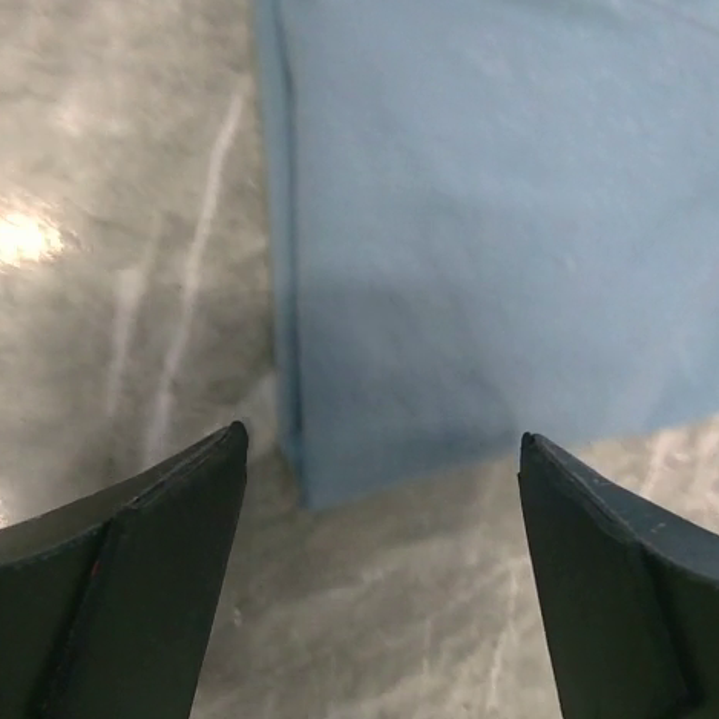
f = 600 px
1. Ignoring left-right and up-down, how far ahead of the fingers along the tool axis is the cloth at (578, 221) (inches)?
3.4 inches.
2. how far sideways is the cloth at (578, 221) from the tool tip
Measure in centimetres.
6.3 centimetres right.
